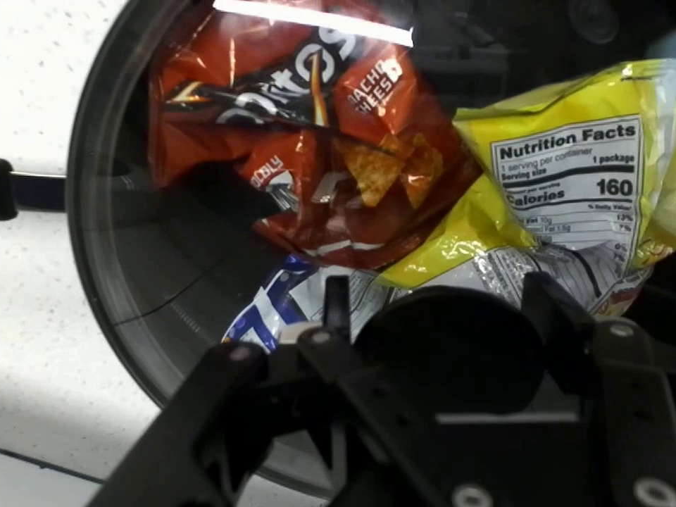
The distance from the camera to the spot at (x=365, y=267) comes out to 24.0 cm.
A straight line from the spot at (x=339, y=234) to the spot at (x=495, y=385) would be 10.5 cm long.
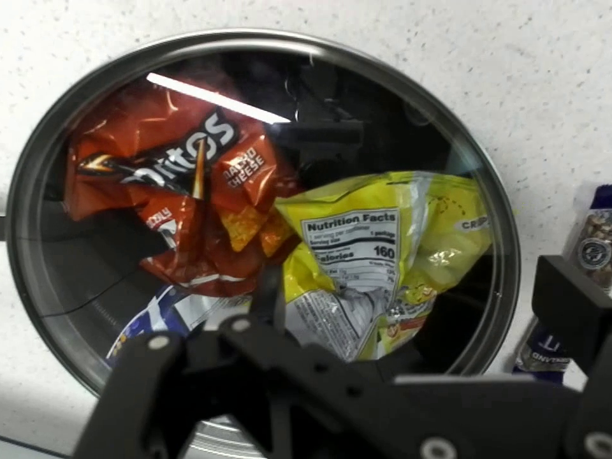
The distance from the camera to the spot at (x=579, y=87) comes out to 25.6 cm.
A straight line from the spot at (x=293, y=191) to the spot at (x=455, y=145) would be 9.1 cm long.
